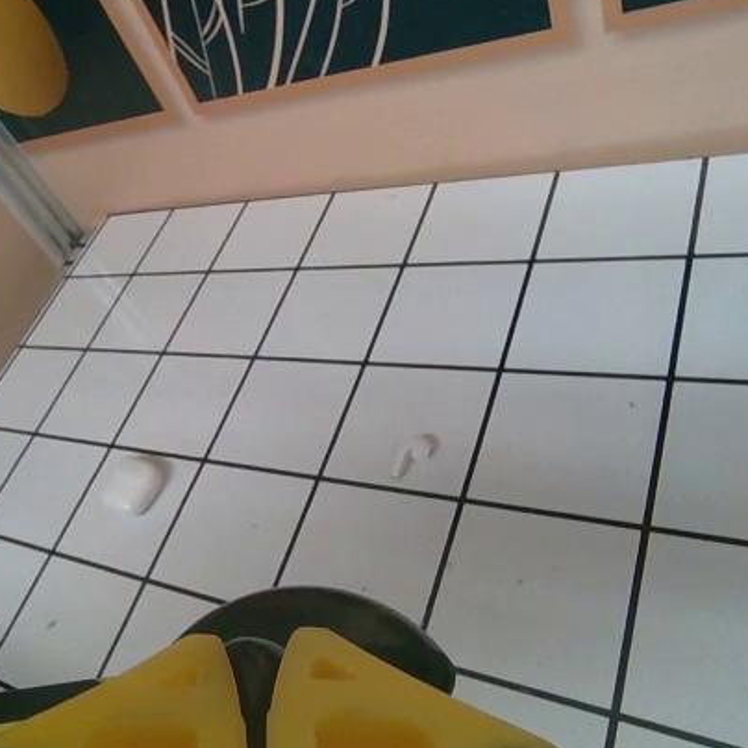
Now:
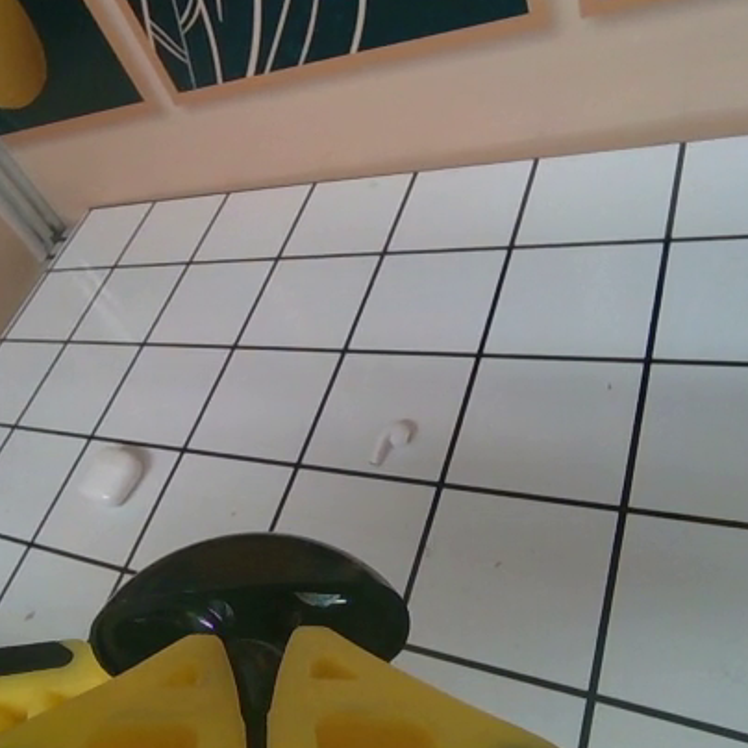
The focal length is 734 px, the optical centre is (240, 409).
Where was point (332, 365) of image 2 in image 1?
[352, 377]
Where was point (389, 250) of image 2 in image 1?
[409, 262]
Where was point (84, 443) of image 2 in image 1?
[104, 452]
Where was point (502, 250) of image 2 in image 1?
[523, 264]
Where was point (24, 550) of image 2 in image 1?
[46, 558]
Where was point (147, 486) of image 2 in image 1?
[167, 496]
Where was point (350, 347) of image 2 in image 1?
[371, 359]
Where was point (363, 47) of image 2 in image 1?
[385, 59]
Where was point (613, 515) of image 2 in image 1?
[636, 534]
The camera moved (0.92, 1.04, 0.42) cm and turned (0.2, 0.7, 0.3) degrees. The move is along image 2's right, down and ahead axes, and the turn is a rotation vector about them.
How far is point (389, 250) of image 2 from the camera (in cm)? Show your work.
In image 1: (409, 262)
Lens distortion: small
With the camera's turn undone = (409, 262) rotated by (-0.2, -0.7, -0.3) degrees = (399, 264)
Shift in y = 264 − 250 = 14 px
Pixels from centre = 264 − 409 = -145 px
Depth = (focal length × move down − pixels from centre × move ahead) / shift = (734 × 1.04 − (-145) × 0.42) / 14 = (763.36 − (-60.9)) / 14 = 824.26 / 14 = 58.9 cm
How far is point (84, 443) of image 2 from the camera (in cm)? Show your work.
In image 1: (104, 452)
Lens distortion: small
With the camera's turn undone = (104, 452) rotated by (-0.2, -0.7, -0.3) degrees = (95, 455)
Shift in y = 455 − 443 = 12 px
Pixels from centre = 455 − 409 = 46 px
Depth = (focal length × move down − pixels from centre × move ahead) / shift = (734 × 1.04 − 46 × 0.42) / 12 = (763.36 − 19.32) / 12 = 744.04 / 12 = 62.0 cm
